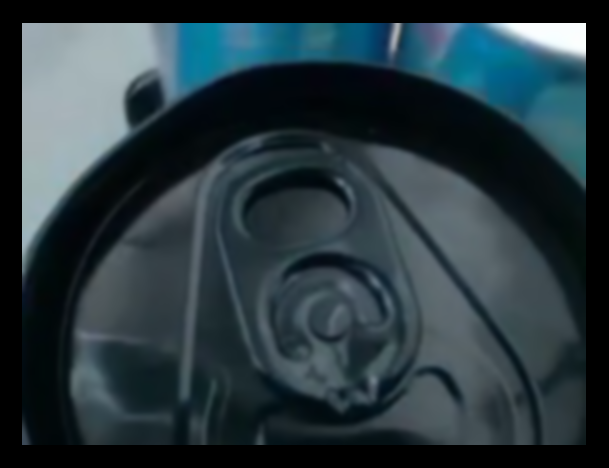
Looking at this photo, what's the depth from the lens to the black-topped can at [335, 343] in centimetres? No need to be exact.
8cm
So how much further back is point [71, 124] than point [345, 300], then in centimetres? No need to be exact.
133cm
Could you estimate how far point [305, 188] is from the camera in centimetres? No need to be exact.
9cm
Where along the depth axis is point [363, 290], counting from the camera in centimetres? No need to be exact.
8cm
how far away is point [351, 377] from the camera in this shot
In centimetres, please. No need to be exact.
8cm
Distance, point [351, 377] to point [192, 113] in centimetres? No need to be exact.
4cm
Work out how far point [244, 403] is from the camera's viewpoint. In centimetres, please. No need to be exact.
8cm
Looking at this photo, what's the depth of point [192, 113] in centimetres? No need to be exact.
9cm
